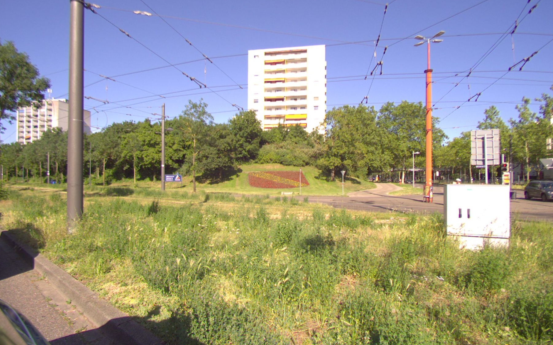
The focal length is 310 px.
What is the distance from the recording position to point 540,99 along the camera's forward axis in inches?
1518

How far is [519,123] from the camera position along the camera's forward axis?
46399 millimetres

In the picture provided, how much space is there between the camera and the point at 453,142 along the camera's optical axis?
78.5 meters

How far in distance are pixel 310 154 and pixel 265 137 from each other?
9.74 meters

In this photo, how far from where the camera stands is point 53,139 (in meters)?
49.3

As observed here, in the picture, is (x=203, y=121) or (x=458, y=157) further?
(x=458, y=157)

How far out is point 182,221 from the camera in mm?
7437

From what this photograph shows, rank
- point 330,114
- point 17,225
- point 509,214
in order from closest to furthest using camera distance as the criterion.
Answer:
1. point 509,214
2. point 17,225
3. point 330,114

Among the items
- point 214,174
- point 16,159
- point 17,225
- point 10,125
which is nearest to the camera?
point 17,225

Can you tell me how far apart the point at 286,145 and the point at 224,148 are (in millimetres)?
14715

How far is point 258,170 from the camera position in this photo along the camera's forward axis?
5215cm

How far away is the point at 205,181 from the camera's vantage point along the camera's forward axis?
48.9m

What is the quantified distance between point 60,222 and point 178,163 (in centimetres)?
5597

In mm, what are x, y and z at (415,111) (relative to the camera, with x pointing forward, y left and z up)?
(70689, -31588, 13548)

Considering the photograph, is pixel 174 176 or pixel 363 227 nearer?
pixel 363 227

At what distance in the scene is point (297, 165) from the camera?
53.1 m

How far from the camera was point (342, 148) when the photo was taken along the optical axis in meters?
44.7

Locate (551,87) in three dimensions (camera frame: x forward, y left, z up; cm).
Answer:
(3785, -3287, 987)

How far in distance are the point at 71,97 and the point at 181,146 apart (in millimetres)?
49992

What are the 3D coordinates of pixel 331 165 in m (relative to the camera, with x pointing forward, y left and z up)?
(44.42, -7.86, 0.96)

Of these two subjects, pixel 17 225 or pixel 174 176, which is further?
pixel 174 176

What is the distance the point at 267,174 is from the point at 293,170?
5.05 m

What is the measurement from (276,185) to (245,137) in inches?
482
